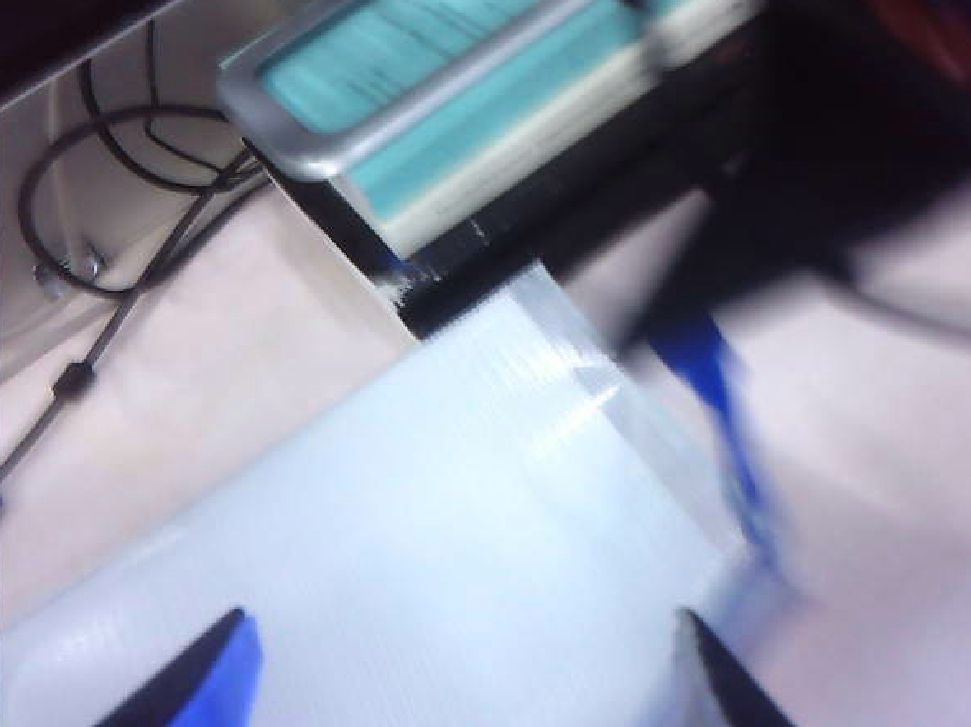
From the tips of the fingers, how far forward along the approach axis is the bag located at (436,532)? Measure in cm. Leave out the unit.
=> 17.8
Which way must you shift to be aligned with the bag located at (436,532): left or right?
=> left
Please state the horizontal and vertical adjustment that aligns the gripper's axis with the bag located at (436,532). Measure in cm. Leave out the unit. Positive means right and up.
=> [-3.4, -15.3]
